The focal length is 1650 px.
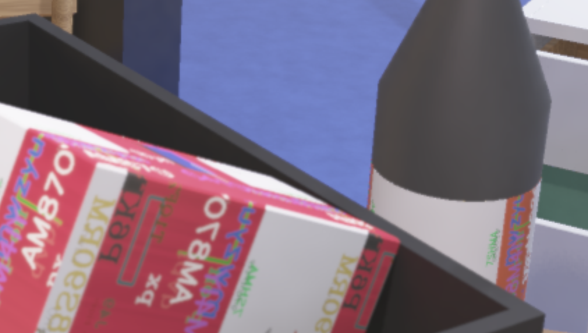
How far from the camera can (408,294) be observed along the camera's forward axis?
1.681ft

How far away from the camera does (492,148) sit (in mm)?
702

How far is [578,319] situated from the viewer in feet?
5.507

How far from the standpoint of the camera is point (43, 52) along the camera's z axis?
2.215 ft
